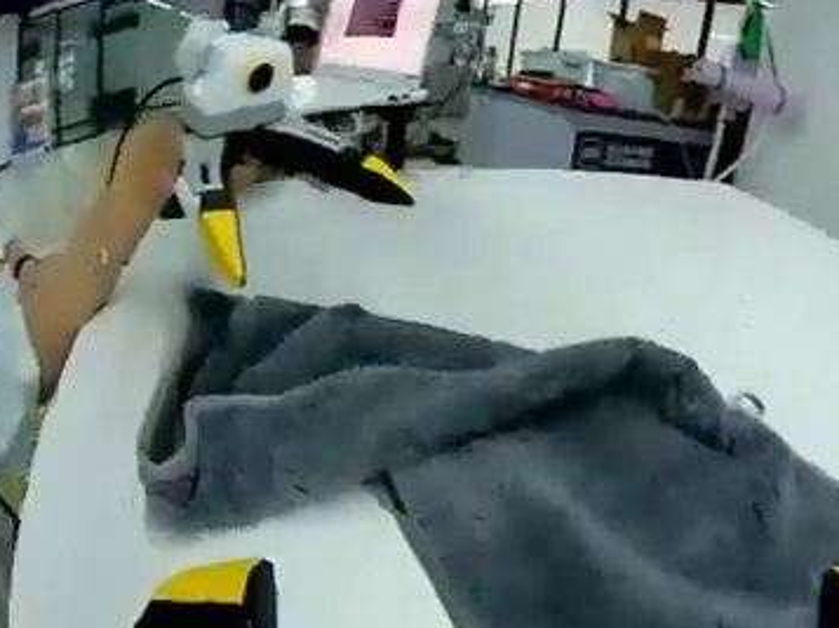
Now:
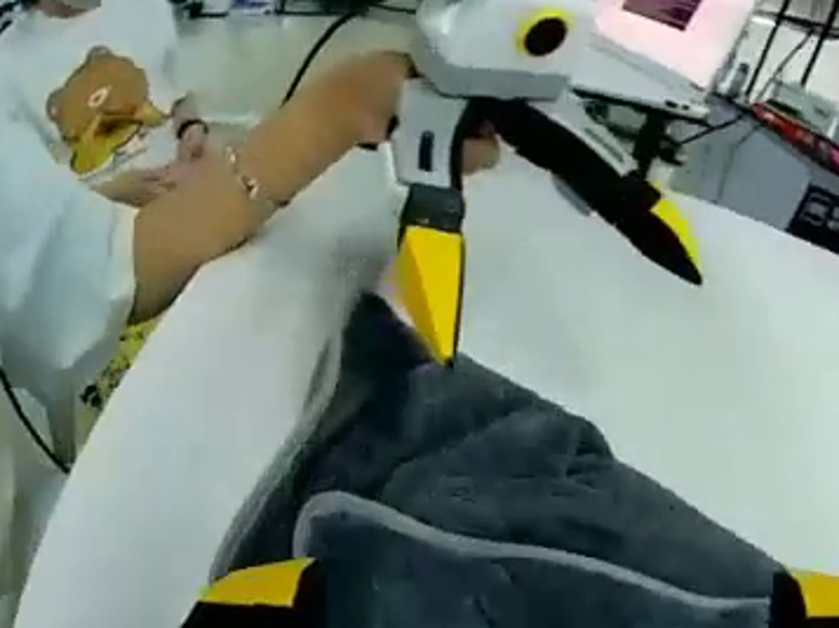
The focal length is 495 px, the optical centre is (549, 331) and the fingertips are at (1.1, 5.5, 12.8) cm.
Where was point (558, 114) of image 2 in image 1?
[284, 126]
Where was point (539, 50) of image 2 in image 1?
[259, 88]
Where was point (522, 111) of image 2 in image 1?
[262, 133]
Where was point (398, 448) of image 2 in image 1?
[233, 356]
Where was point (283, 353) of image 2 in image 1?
[156, 372]
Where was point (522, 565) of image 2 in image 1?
[325, 388]
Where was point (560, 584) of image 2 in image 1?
[351, 387]
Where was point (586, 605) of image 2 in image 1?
[371, 393]
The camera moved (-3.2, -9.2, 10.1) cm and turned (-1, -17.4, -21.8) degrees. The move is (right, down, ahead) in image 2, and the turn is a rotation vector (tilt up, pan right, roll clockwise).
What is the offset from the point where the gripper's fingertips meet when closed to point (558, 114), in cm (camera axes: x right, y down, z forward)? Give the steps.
Same point in image 1: (284, 126)
Lens distortion: too large to triangulate
Depth by eye ≈ 24.5 cm
Right of the camera ≈ 0.5 cm
Down from the camera ≈ -11.6 cm
From the fingertips = (right, down, depth) − fingertips = (0.5, -11.6, 24.5) − (1.1, 5.5, 12.8) = (-0.6, -17.1, 11.7) cm
Would closing now pinch that exact spot? no
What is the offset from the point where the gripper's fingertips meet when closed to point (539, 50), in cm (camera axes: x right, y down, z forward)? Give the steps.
Same point in image 1: (259, 88)
Lens distortion: too large to triangulate
Depth by eye ≈ 19.9 cm
Right of the camera ≈ -0.5 cm
Down from the camera ≈ -12.8 cm
From the fingertips = (right, down, depth) − fingertips = (-0.5, -12.8, 19.9) − (1.1, 5.5, 12.8) = (-1.6, -18.3, 7.1) cm
Would closing now pinch that exact spot? no
